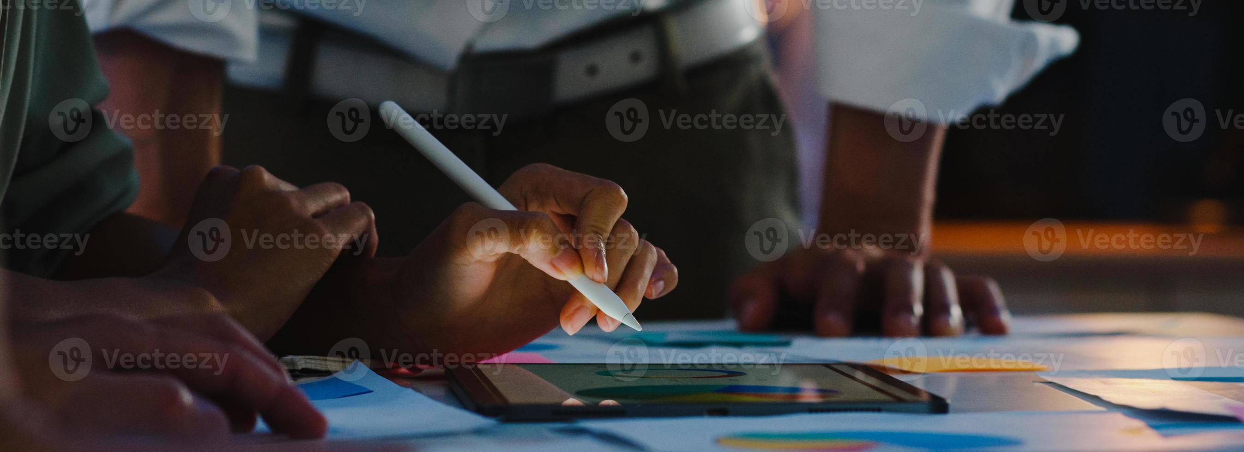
### What depth would a depth sensor at the camera report for the white stylus pen (inches)? Just the number.
30.5

### What depth would a depth sensor at the camera report for the belt loop near x=302, y=62 (inches)? Just the number.
43.8

### What depth would a depth sensor at the camera report for the tablet (inches)? Just the number.
26.9

